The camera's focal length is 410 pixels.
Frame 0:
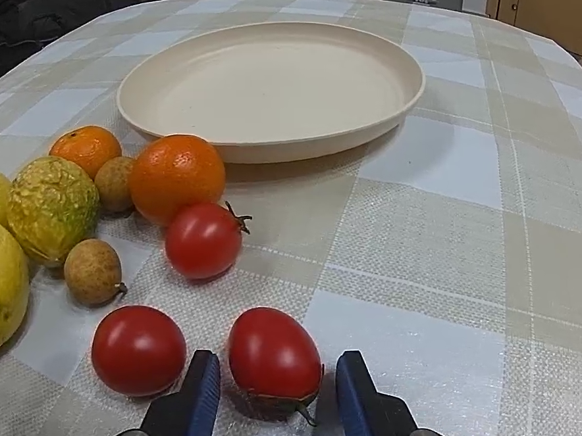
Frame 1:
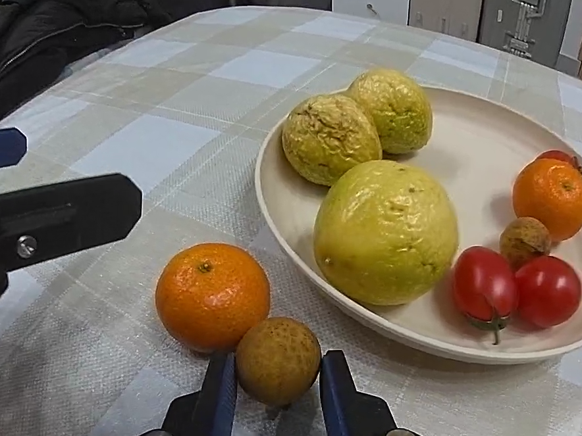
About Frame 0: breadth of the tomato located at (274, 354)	31 mm
